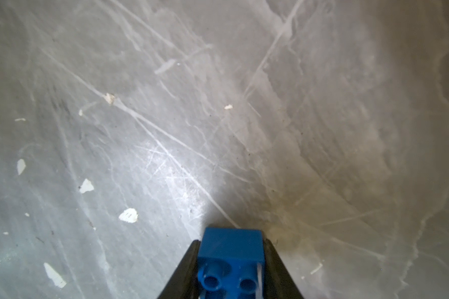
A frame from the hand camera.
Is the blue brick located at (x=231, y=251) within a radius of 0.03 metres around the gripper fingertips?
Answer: Yes.
